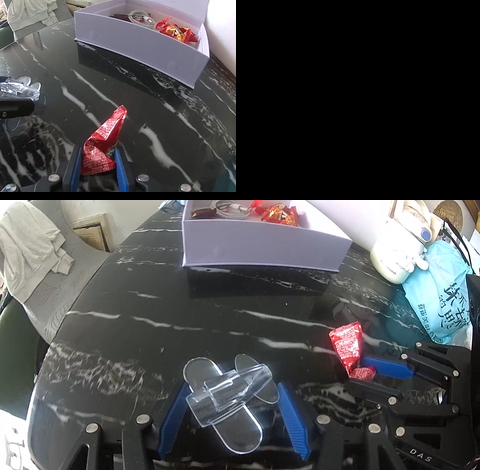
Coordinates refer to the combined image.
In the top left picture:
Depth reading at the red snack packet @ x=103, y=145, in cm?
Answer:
The camera is 11.5 cm from the red snack packet @ x=103, y=145.
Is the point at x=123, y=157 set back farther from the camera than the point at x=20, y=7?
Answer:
No
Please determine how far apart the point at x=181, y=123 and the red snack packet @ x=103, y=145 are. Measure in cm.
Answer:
Around 10.3 cm, point to point.
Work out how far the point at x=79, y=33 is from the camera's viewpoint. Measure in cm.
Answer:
Roughly 24.4 cm.
